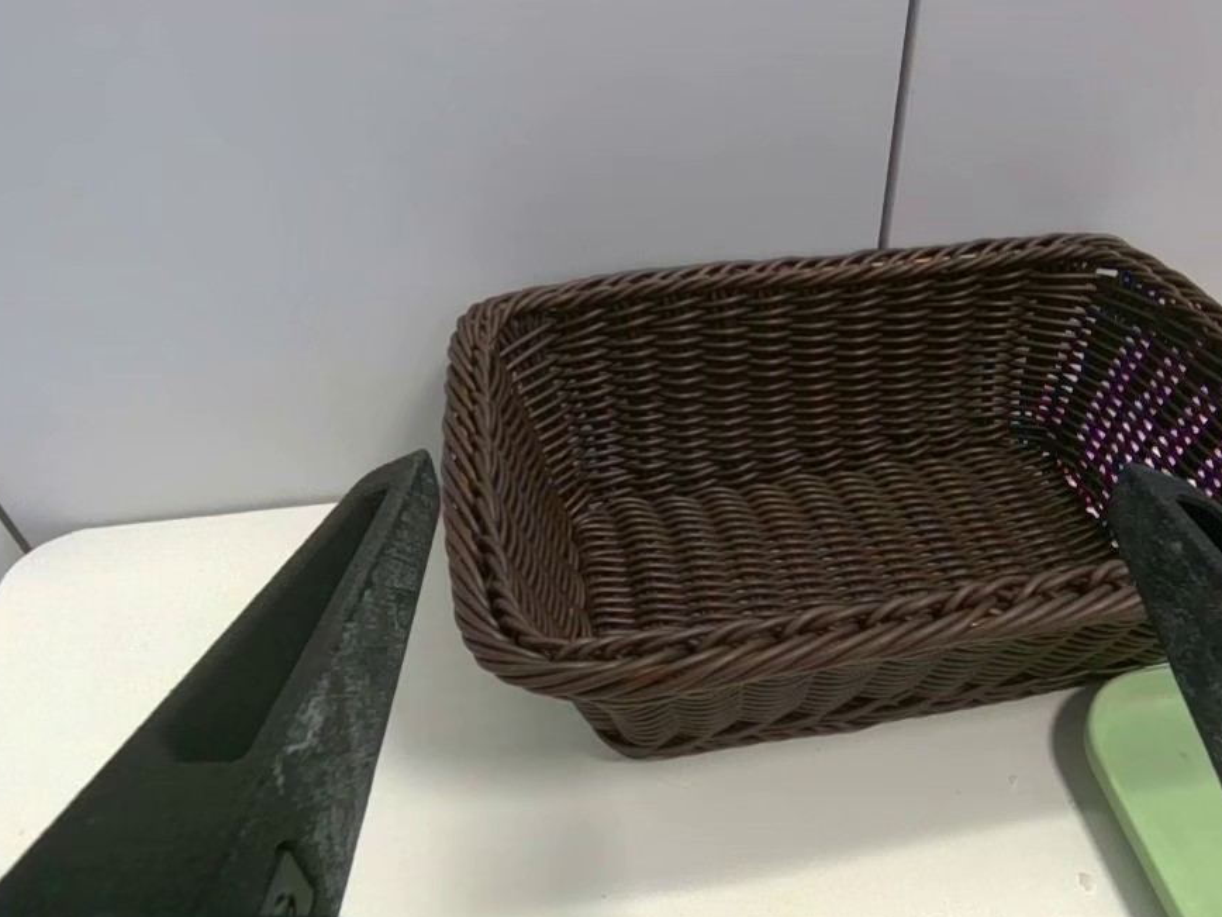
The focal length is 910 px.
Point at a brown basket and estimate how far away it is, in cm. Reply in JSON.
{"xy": [787, 452], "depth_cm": 42.3}
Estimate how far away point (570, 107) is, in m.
0.333
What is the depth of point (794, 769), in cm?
32.4
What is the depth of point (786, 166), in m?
0.359
